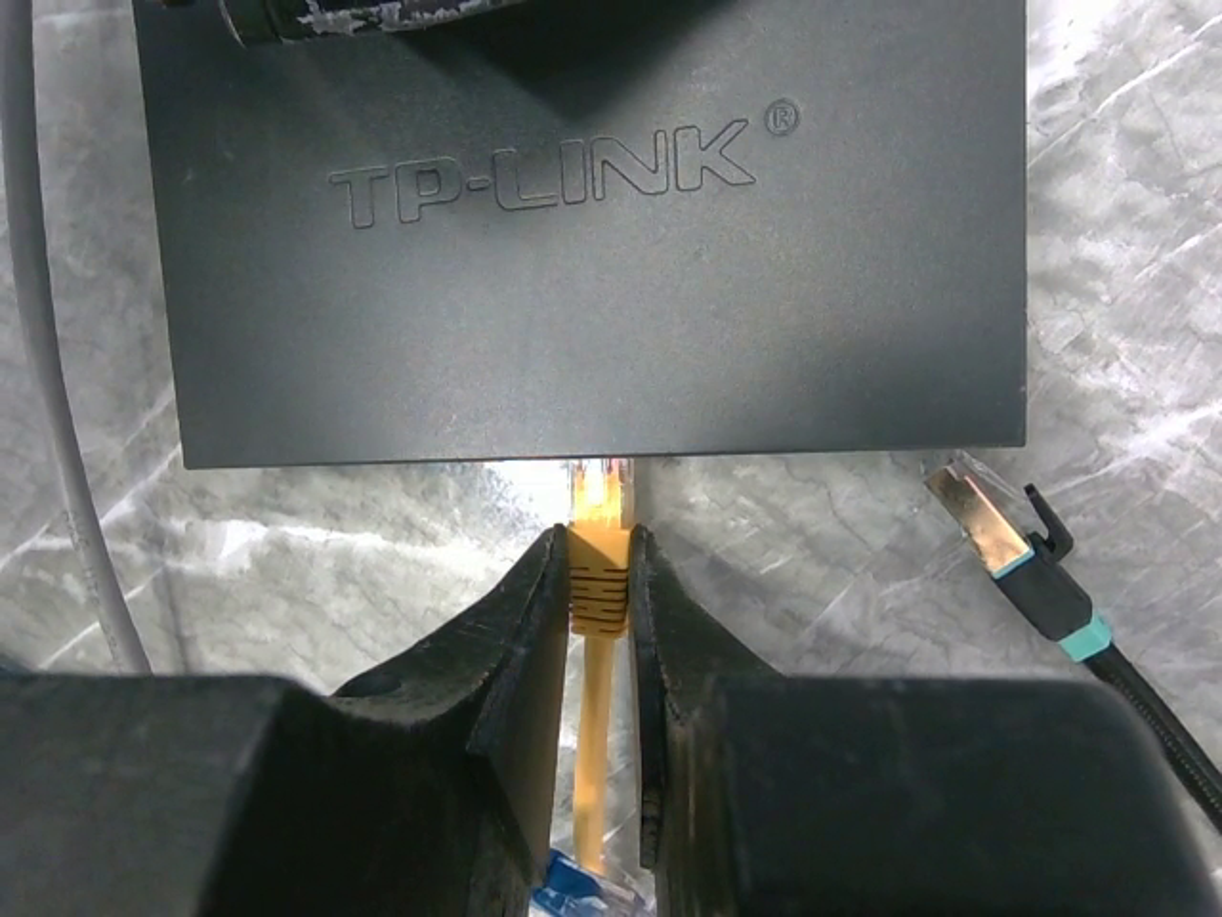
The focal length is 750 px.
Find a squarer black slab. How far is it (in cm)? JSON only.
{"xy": [566, 228], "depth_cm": 13.0}
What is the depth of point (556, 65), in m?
0.127
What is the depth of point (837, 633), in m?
0.152
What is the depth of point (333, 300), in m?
0.140
